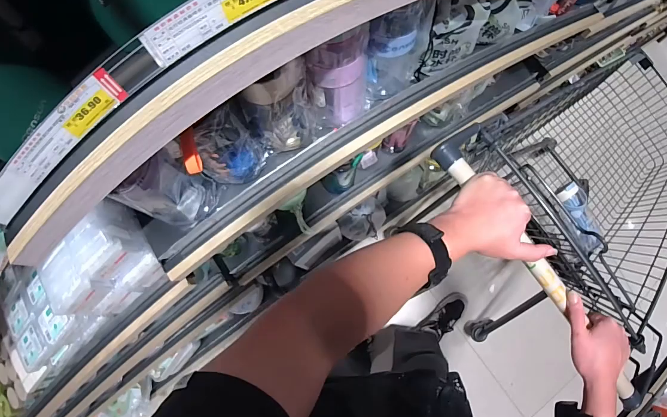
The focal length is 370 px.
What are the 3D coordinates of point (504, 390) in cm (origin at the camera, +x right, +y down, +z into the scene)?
(68.3, 74.7, 126.7)

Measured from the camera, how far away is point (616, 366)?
34.7 cm

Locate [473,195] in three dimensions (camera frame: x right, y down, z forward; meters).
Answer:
(0.168, -0.018, 0.427)

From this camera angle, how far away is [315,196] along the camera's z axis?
90.3 centimetres

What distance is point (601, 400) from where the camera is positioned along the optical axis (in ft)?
1.08

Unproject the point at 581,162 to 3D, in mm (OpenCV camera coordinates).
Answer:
(747, -157, 942)

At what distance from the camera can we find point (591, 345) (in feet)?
1.20

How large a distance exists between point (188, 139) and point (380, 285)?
23.1cm

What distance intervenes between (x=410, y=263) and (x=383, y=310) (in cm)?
5.7

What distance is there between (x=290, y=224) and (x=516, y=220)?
1.920ft

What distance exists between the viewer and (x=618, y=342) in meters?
0.36

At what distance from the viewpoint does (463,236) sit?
0.40 m

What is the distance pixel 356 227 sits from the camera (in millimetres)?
1068

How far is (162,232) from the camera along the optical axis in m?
0.53

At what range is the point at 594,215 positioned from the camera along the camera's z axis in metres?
0.90
